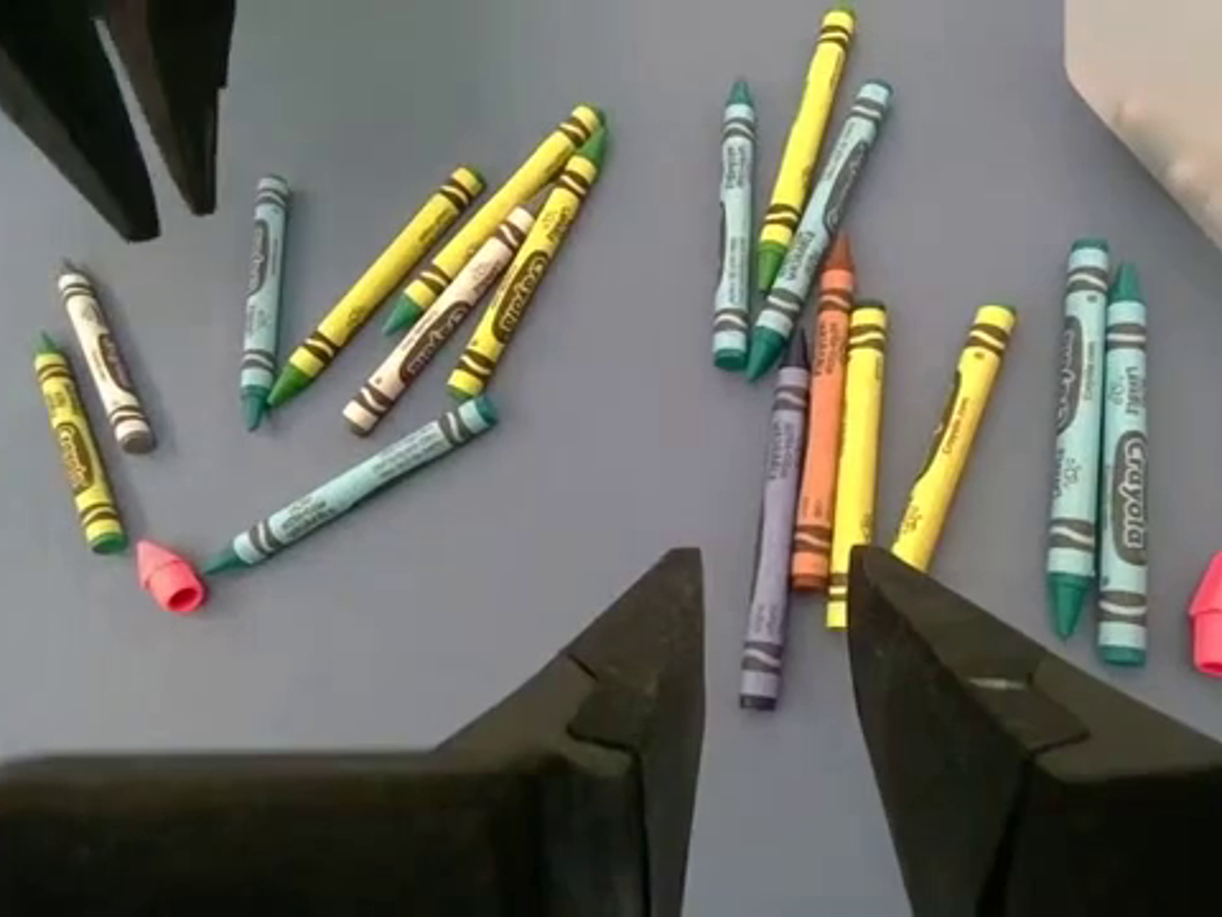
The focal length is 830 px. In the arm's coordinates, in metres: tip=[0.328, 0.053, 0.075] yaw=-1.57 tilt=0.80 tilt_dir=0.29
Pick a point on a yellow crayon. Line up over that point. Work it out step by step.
Yellow crayon: at (996, 319)
Spot straight below the gripper: (852, 673)
Gap right in the picture ≈ 0.039 m
Gap up in the picture ≈ 0.078 m
Picture right, in the arm's axes = (cos(yaw), sin(yaw)) = (cos(-1.57), sin(-1.57)) = (0.001, -1.000)
Picture up, in the arm's axes = (-sin(yaw), cos(yaw)) = (1.000, 0.001)
Move = gap right * picture right + gap up * picture up = 0.039 * (0.001, -1.000) + 0.078 * (1.000, 0.001) = (0.078, -0.039) m
Target = tip + move = (0.328, 0.053) + (0.078, -0.039) = (0.406, 0.014) m
Distance to move = sqrt(0.078^2 + (-0.039)^2) = 0.087 m
Lined up already (within 0.02 m)? 0.087 >= 0.02, so no
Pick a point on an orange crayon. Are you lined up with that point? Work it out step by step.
Orange crayon: at (815, 508)
Spot straight below the gripper: (852, 673)
Gap right in the picture ≈ -0.005 m
Gap up in the picture ≈ 0.036 m
Picture right, in the arm's axes = (cos(yaw), sin(yaw)) = (cos(-1.57), sin(-1.57)) = (0.001, -1.000)
Picture up, in the arm's axes = (-sin(yaw), cos(yaw)) = (1.000, 0.001)
Move = gap right * picture right + gap up * picture up = -0.005 * (0.001, -1.000) + 0.036 * (1.000, 0.001) = (0.036, 0.005) m
Target = tip + move = (0.328, 0.053) + (0.036, 0.005) = (0.364, 0.058) m
Distance to move = sqrt(0.036^2 + 0.005^2) = 0.036 m
Lined up (within 0.02 m)? 0.036 >= 0.02, so no
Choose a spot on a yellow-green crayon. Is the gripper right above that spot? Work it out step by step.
Yellow-green crayon: at (75, 436)
Spot straight below the gripper: (852, 673)
Gap right in the picture ≈ -0.227 m
Gap up in the picture ≈ 0.075 m
Picture right, in the arm's axes = (cos(yaw), sin(yaw)) = (cos(-1.57), sin(-1.57)) = (0.001, -1.000)
Picture up, in the arm's axes = (-sin(yaw), cos(yaw)) = (1.000, 0.001)
Move = gap right * picture right + gap up * picture up = -0.227 * (0.001, -1.000) + 0.075 * (1.000, 0.001) = (0.075, 0.227) m
Target = tip + move = (0.328, 0.053) + (0.075, 0.227) = (0.403, 0.280) m
Distance to move = sqrt(0.075^2 + 0.227^2) = 0.239 m
Lined up (within 0.02 m)? 0.239 >= 0.02, so no
